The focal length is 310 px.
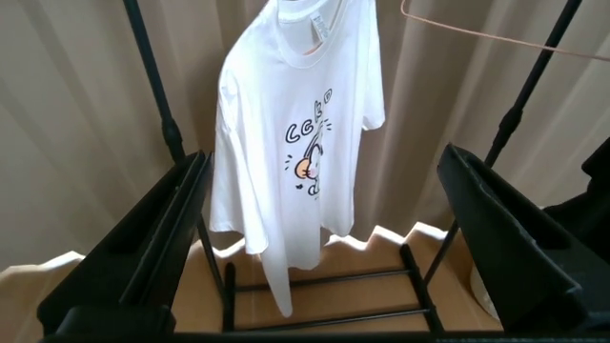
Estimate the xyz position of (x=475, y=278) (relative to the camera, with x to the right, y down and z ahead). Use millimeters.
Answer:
(677, 430, 1220)

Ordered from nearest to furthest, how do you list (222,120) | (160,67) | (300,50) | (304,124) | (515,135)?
1. (222,120)
2. (300,50)
3. (304,124)
4. (160,67)
5. (515,135)

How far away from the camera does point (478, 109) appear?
100.5 centimetres

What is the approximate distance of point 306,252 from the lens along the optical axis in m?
0.896

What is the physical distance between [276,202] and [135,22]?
14.50 inches

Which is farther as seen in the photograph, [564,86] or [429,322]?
[429,322]

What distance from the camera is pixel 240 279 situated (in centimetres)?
129.3

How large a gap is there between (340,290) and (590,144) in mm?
1081

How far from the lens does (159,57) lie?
742 millimetres

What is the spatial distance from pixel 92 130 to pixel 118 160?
124 millimetres

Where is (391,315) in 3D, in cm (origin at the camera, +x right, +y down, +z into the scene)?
(32.9, 54.7, 116.1)

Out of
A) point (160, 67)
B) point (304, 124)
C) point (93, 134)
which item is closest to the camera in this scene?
point (304, 124)

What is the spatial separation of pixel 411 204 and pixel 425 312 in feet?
1.333

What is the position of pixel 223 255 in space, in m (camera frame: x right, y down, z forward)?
(-0.350, 0.378, 1.369)

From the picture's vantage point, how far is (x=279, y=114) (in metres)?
0.518

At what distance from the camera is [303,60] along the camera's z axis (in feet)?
1.646

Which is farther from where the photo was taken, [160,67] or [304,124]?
[160,67]

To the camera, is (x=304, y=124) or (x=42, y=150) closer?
(x=304, y=124)

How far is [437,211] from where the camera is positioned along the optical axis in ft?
4.521

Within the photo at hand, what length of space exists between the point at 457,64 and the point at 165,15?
0.737m

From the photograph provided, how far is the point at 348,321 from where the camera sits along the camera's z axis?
1.148 m

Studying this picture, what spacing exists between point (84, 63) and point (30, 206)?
67.3 centimetres

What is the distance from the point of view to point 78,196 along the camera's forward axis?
3.572ft
